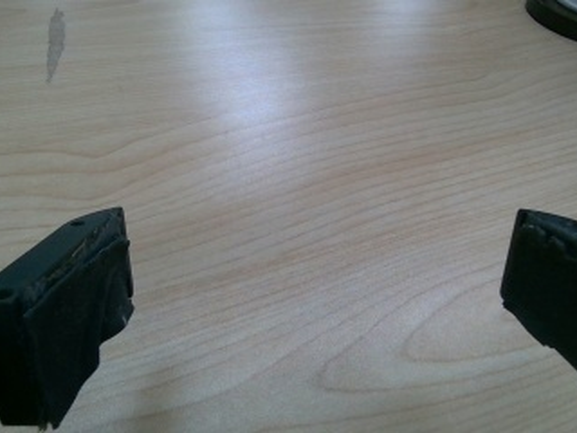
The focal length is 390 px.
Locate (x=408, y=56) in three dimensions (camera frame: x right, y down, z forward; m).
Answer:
(0.074, -0.099, 0.244)

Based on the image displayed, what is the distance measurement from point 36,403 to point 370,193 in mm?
133

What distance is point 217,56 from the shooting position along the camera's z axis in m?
0.227

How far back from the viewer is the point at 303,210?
0.508 ft

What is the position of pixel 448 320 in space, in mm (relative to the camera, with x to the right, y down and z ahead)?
(52, 34, 129)

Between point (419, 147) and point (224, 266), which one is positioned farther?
point (419, 147)

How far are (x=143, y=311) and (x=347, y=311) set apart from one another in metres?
0.065

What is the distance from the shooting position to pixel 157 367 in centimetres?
11.2

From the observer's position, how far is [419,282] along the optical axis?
0.138 metres

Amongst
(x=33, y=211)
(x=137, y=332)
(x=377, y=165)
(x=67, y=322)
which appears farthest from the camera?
(x=377, y=165)

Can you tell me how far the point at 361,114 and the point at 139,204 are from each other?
117mm

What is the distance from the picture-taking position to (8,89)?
0.631ft

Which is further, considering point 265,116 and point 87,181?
point 265,116

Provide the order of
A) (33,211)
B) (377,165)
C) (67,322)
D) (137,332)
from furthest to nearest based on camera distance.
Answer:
(377,165)
(33,211)
(137,332)
(67,322)

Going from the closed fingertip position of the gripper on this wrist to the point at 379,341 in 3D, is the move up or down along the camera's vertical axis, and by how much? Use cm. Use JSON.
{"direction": "down", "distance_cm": 3.1}

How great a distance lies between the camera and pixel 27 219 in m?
0.142

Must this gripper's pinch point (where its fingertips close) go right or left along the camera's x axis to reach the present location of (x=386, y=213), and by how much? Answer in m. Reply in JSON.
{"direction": "right", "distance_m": 0.033}

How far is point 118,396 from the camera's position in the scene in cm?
10.6

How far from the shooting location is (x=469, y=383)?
116mm

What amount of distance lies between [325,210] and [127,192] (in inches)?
3.13

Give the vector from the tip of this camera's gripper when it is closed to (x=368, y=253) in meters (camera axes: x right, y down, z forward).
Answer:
(0.023, 0.006, 0.030)

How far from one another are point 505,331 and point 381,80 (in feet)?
0.490

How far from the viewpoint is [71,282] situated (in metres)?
0.065

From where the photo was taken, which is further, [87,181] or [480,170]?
[480,170]

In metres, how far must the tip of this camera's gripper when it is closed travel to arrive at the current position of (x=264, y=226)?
0.038

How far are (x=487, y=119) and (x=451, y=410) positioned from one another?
0.153 metres

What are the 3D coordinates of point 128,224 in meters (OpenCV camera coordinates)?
(-0.060, 0.003, 0.144)
